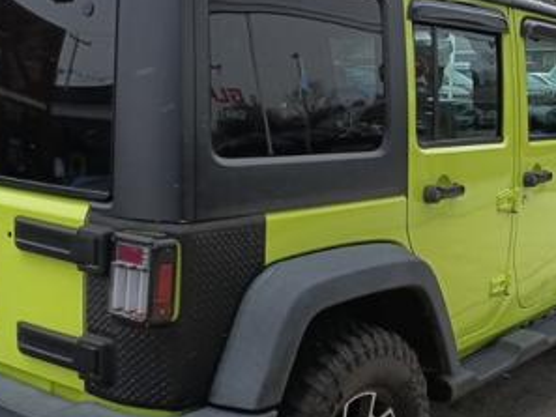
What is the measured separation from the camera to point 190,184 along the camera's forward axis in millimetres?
2359

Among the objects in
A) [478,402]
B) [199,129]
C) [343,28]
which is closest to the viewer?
[199,129]

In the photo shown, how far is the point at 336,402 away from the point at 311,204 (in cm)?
59

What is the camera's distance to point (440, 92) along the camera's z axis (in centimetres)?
333

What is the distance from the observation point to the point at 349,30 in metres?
2.90

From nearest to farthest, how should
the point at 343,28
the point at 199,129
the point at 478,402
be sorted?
the point at 199,129 < the point at 343,28 < the point at 478,402

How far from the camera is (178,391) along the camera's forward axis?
7.93 feet

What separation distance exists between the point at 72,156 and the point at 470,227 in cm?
162

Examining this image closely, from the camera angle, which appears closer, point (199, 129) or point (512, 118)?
point (199, 129)

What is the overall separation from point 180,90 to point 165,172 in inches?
8.2

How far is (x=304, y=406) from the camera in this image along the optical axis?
103 inches

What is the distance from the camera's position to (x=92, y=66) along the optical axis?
246cm

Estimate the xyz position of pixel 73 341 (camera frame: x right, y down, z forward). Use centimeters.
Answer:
(-55, 36, 249)

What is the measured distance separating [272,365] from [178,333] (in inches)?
10.5

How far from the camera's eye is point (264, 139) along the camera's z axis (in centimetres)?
261

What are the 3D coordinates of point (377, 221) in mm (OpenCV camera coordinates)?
(316, 43, 2976)

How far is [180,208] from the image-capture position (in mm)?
2348

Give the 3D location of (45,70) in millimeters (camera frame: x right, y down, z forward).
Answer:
(-632, -375, 2559)

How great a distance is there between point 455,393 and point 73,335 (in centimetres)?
146

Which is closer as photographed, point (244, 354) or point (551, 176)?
point (244, 354)

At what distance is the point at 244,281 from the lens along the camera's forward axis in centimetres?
252

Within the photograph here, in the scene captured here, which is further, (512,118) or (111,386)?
(512,118)

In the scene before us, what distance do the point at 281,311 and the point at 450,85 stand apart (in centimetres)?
131
